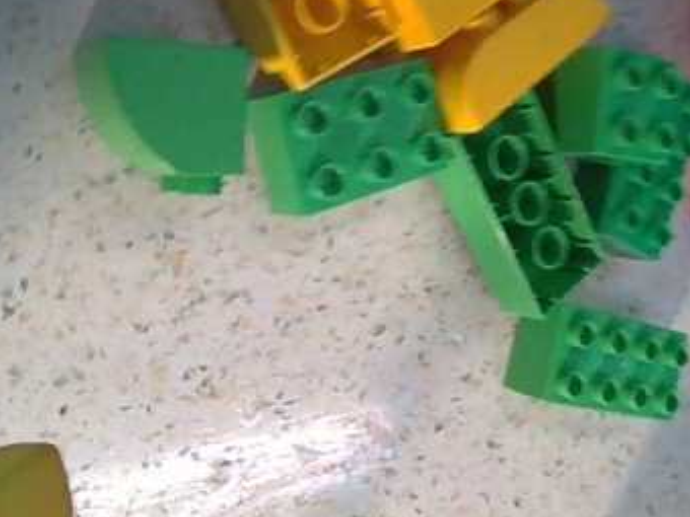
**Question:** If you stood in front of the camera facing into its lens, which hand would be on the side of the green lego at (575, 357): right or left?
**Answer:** left

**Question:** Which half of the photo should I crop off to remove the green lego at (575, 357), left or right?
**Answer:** right

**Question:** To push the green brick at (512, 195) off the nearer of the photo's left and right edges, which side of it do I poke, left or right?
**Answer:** left

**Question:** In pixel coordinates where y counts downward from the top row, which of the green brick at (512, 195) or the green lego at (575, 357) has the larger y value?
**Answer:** the green lego

